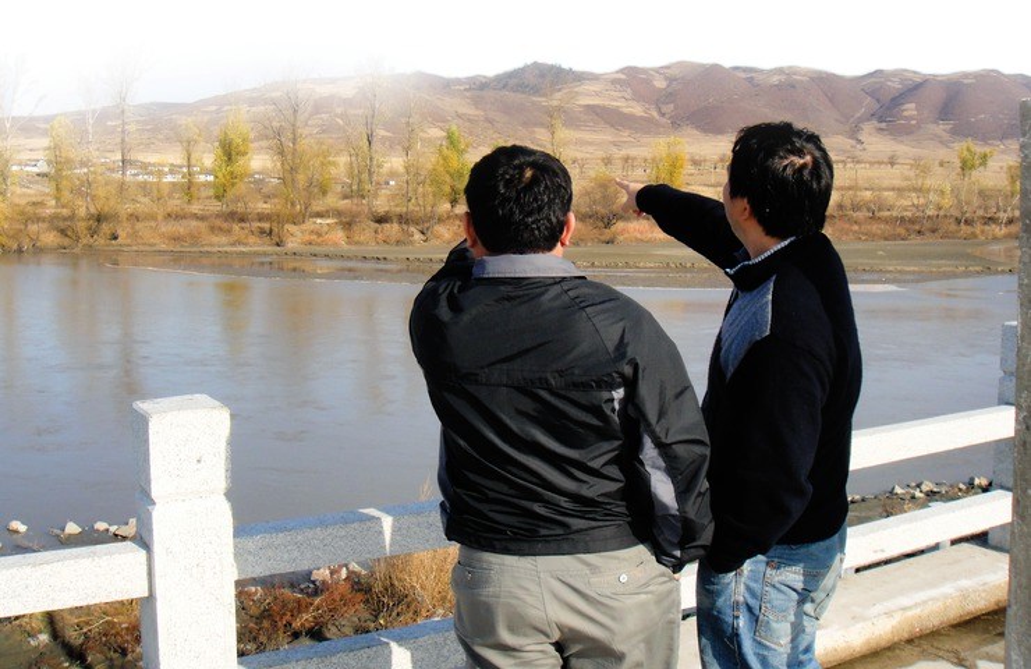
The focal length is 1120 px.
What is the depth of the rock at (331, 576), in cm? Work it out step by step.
Opposite edges: (309, 578), (348, 571)
True size ≈ 22.7 cm
Size in pixels = sqrt((348 - 309)^2 + (578 - 571)^2) = 40 px
Depth = focal length * true size / size in pixels = 1120 * 22.7 / 40 = 635.6 cm
